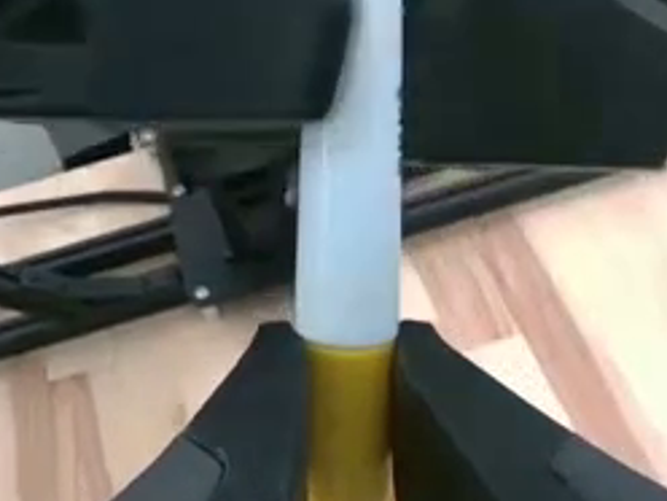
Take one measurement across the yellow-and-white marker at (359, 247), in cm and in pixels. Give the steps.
Actual span ≈ 1.2 cm
Edges: (297, 247), (399, 248)
Span in the image = √((399 - 297)² + (248 - 247)²) = 102 px
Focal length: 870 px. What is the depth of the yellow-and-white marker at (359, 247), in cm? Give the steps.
Distance from the camera = focal length · actual span / span in the image = 870 · 1.2 / 102 = 10.2 cm
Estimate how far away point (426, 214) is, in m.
0.617
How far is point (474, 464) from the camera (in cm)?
7.0
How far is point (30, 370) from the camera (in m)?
0.602
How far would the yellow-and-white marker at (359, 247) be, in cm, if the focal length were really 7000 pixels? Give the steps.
Distance from the camera = focal length · actual span / span in the image = 7000 · 1.2 / 102 = 82.4 cm
